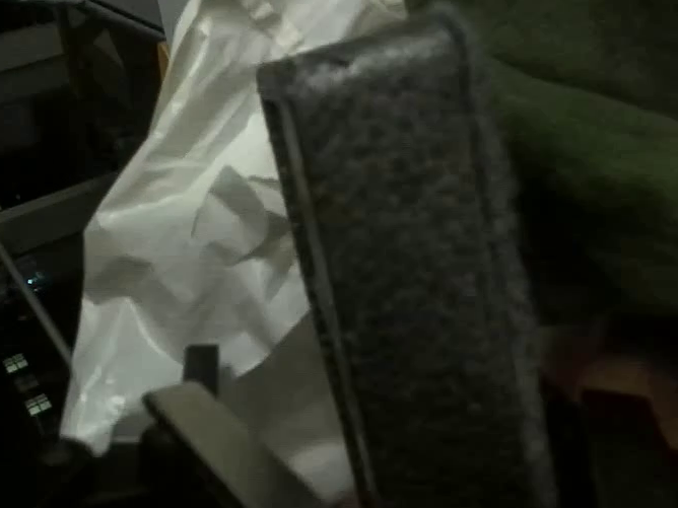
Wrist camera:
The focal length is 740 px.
Operator: Distance of the point at (117, 48) from the lens (feet)? Digits only.
Robot: 7.2
Operator: Could you estimate how far the point at (97, 154) is from the camera (feet)? Digits only.
Robot: 9.6
Operator: The point at (112, 66) or the point at (53, 87), which one's closer?
Robot: point at (112, 66)
